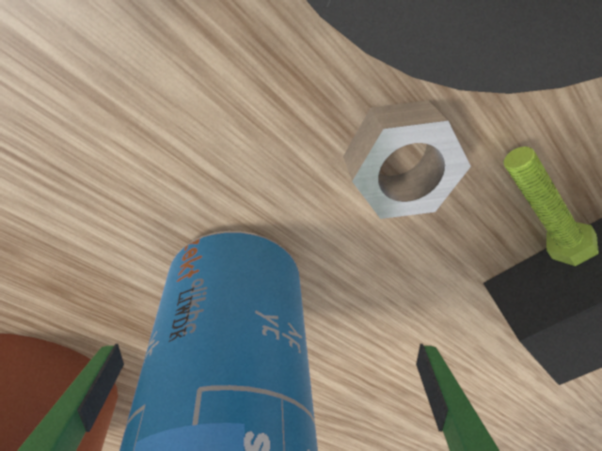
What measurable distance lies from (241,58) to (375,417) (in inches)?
9.16

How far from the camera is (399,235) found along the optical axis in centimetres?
15.6

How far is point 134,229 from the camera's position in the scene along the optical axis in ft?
0.47

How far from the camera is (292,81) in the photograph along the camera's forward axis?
115 millimetres

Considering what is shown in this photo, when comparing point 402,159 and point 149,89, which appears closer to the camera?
point 149,89

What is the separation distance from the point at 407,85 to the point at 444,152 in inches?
0.95

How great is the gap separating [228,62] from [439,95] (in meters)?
0.07

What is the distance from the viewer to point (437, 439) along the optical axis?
278mm

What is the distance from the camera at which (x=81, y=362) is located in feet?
0.60

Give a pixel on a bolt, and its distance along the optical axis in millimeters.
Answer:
(550, 209), 138 millimeters

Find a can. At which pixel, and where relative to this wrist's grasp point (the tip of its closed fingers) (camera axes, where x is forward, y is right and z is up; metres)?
[226, 353], offset (-0.031, -0.009, 0.010)

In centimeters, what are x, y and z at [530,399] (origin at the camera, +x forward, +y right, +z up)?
(25.3, 15.1, -11.5)

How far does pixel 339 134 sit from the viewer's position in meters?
0.13

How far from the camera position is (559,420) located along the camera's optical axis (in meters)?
0.28

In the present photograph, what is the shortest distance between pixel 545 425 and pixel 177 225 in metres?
0.30

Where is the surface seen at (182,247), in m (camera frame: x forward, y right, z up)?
(0.146, -0.045, -0.008)

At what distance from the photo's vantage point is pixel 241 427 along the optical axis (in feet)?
0.29

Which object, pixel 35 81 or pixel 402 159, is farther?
pixel 402 159

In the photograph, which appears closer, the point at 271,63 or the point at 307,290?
the point at 271,63

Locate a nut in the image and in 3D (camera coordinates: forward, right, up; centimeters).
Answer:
(417,180), at (13.1, 4.0, 1.5)
